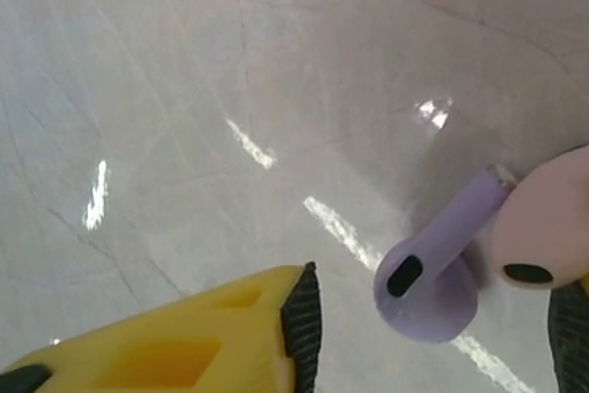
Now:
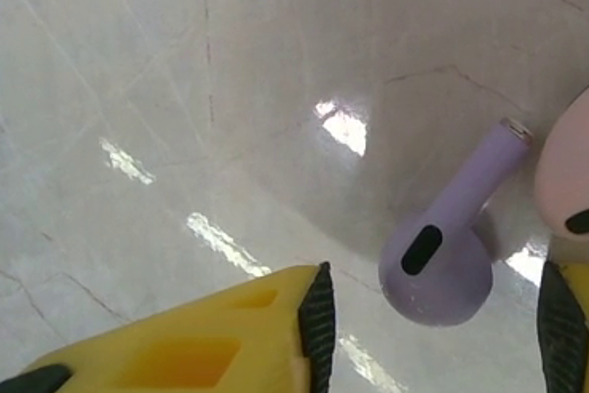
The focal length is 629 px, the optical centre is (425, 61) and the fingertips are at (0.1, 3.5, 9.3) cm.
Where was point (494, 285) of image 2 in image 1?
[479, 310]
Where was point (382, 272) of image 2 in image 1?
[374, 286]
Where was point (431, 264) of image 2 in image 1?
[413, 290]
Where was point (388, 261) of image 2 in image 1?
[379, 279]
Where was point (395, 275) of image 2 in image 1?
[382, 293]
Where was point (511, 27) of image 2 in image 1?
[493, 69]
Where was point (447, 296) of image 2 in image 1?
[431, 317]
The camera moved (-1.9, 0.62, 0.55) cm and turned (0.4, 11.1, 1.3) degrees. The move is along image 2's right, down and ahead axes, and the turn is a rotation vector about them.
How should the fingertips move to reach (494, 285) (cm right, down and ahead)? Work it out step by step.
In image 1: (479, 310)
Lens distortion: small
Without the rotation = (479, 310) rotated by (-0.4, -11.1, -1.3) degrees = (362, 316)
Shift in x = 362 - 494 = -132 px
Pixels from centre = 362 - 425 = -63 px
Depth = (focal length × move right - pixels from centre × move ahead) / shift = (629 × (-1.9) - (-63) × 0.55) / (-132) = (-1195.1 - (-34.65)) / (-132) = -1160.45 / (-132) = 8.8 cm
Right of the camera = (x - centre x) × depth / focal length = (494 - 425) × 8.8 / 629 = 1.0 cm
Down from the camera = (y - centre y) × depth / focal length = (285 - 61) × 8.8 / 629 = 3.1 cm
Offset = (right, down, depth) - fingertips = (1.0, 3.1, 8.8) - (0.1, 3.5, 9.3) = (0.9, -0.4, -0.5) cm
Is that point where the fingertips would close? yes
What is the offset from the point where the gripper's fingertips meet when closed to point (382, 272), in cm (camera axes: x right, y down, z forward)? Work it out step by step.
In image 1: (374, 286)
Lens distortion: small
Without the rotation = (374, 286) rotated by (-0.4, -11.1, -1.3) degrees = (253, 301)
Shift in x = 253 - 382 = -129 px
Pixels from centre = 253 - 425 = -172 px
Depth = (focal length × move right - pixels from centre × move ahead) / shift = (629 × (-1.9) - (-172) × 0.55) / (-129) = (-1195.1 - (-94.6)) / (-129) = -1100.5 / (-129) = 8.5 cm
Right of the camera = (x - centre x) × depth / focal length = (382 - 425) × 8.5 / 629 = -0.6 cm
Down from the camera = (y - centre y) × depth / focal length = (272 - 61) × 8.5 / 629 = 2.9 cm
Offset = (right, down, depth) - fingertips = (-0.6, 2.9, 8.5) - (0.1, 3.5, 9.3) = (-0.7, -0.6, -0.8) cm
Is that point where the fingertips would close? yes
